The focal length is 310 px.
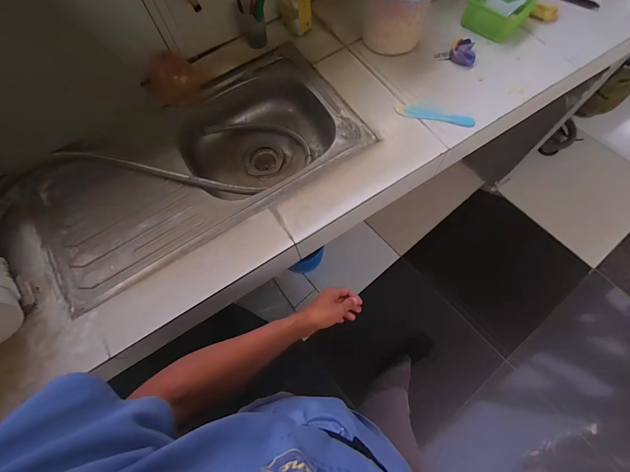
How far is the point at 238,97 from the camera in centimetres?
86.1

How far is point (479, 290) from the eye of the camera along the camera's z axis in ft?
5.360

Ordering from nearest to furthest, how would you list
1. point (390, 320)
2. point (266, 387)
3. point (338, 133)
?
point (338, 133), point (266, 387), point (390, 320)

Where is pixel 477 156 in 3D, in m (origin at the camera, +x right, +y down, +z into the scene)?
(0.775, -0.377, 1.481)

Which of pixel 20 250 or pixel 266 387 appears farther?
pixel 266 387

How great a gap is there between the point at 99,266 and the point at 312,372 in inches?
39.94

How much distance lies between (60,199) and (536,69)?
1166 millimetres

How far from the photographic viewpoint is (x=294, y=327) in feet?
1.661

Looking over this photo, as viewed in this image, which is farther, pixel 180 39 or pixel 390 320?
pixel 390 320

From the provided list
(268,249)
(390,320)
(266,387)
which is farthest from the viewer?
(390,320)

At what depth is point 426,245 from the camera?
1643mm

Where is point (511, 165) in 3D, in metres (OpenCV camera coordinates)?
(0.884, -0.316, 1.396)

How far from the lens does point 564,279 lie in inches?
56.52

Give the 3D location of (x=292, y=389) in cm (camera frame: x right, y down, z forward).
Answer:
(-9.7, 65.9, 133.2)

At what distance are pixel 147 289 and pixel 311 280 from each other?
0.951 meters

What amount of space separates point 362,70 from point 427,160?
0.959 ft

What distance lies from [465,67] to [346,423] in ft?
2.673

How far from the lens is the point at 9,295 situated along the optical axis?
0.546m

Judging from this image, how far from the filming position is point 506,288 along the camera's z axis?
157.5 cm

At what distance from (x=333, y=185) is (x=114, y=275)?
1.604 ft

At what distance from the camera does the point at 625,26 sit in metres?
0.785

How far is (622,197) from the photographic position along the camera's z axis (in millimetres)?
1543

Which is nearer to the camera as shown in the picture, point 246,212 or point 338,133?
point 246,212
